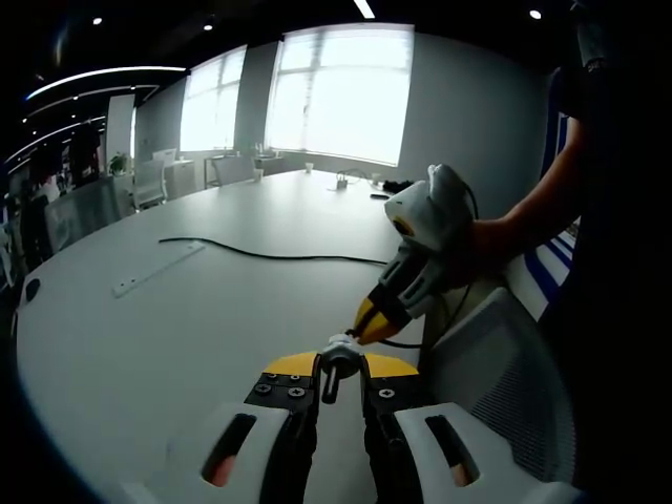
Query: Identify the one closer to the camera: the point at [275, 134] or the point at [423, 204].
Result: point at [423, 204]
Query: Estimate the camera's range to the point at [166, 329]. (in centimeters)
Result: 28.1
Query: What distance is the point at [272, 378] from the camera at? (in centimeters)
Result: 8.3
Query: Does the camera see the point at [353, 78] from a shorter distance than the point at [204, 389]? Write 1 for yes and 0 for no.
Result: 0
